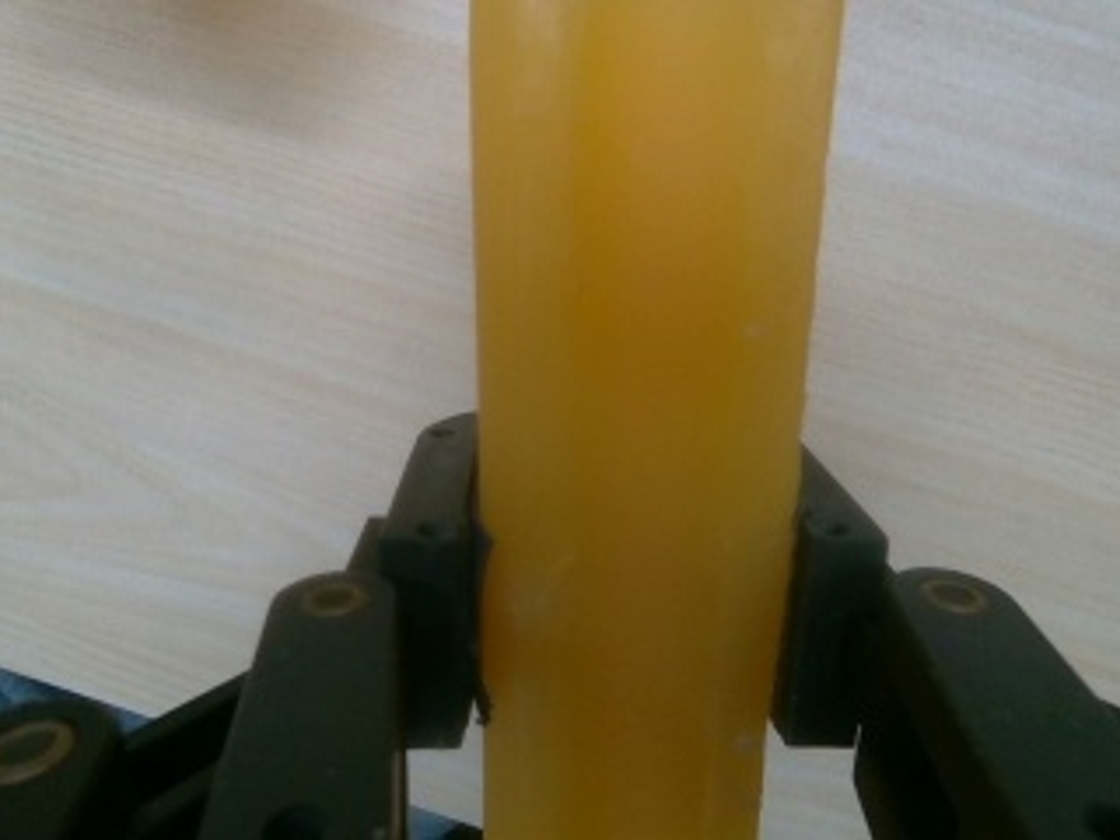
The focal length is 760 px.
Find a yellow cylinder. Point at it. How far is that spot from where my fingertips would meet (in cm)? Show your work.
Where the fingertips would meet: pixel (591, 464), depth ≈ 11.2 cm
Yellow cylinder: pixel (652, 99), depth ≈ 6.2 cm
Forward = object depth - fingertip depth = 6.2 - 11.2 = -5.0 cm
Right of the fingertips ≈ 0.1 cm
Down from the fingertips ≈ -3.3 cm
Straight-line distance = sqrt(forward^2 + right^2 + down^2) = sqrt((-5.0)^2 + 0.1^2 + (-3.3)^2) = 6.0 cm
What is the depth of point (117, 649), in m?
0.207
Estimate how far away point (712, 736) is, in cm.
7.8
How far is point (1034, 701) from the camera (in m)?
0.057
